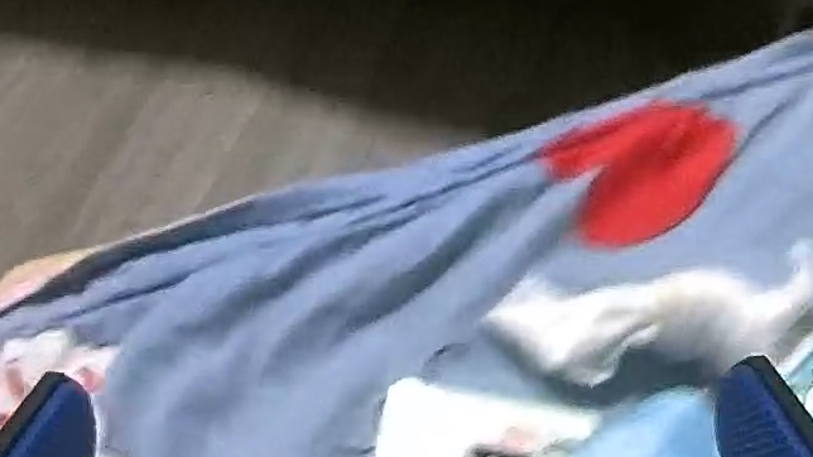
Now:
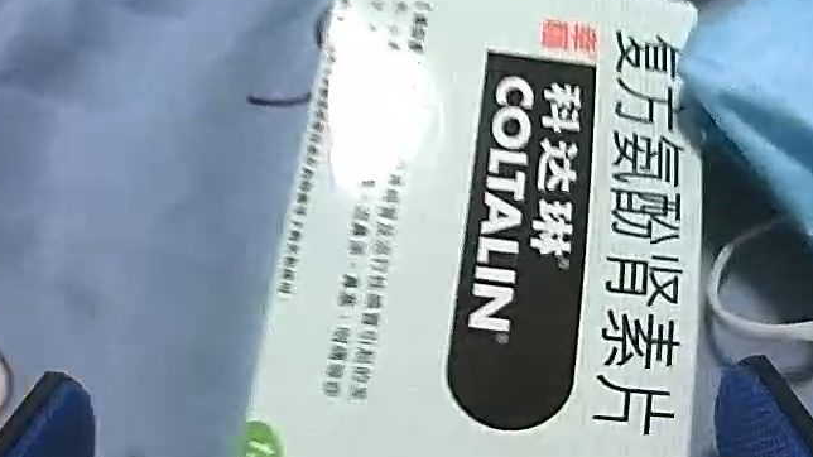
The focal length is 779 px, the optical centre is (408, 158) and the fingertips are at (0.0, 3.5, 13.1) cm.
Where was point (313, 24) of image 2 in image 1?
[374, 408]
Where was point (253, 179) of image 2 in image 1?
out of view
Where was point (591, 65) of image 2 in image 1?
[529, 452]
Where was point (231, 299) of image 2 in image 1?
out of view
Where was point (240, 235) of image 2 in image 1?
out of view
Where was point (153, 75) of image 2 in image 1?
[276, 425]
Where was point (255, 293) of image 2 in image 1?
out of view
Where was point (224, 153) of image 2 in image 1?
out of view
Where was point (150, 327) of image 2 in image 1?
out of view
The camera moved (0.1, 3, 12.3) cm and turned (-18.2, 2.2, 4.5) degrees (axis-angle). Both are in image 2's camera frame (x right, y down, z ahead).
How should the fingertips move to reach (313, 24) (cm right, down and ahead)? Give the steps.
Same point in image 1: (374, 408)
Lens distortion: too large to triangulate
Depth ≈ 16.1 cm
Right of the camera = (x − centre x) × depth / focal length = (313 − 408) × 16.1 / 779 = -2.0 cm
Down from the camera = (y − centre y) × depth / focal length = (24 − 158) × 16.1 / 779 = -2.8 cm
Offset = (right, down, depth) − fingertips = (-2.0, -2.8, 16.1) − (0.0, 3.5, 13.1) = (-2.0, -6.3, 3.0) cm
Is that point where the fingertips would close? no
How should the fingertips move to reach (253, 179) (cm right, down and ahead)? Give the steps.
Same point in image 1: out of view, so can't triangulate
Depth ≈ 15.0 cm
Right of the camera = (x − centre x) × depth / focal length = (253 − 408) × 15.0 / 779 = -3.0 cm
Down from the camera = (y − centre y) × depth / focal length = (179 − 158) × 15.0 / 779 = 0.4 cm
Offset = (right, down, depth) − fingertips = (-3.0, 0.4, 15.0) − (0.0, 3.5, 13.1) = (-3.0, -3.1, 1.9) cm
Is that point where the fingertips would close? no
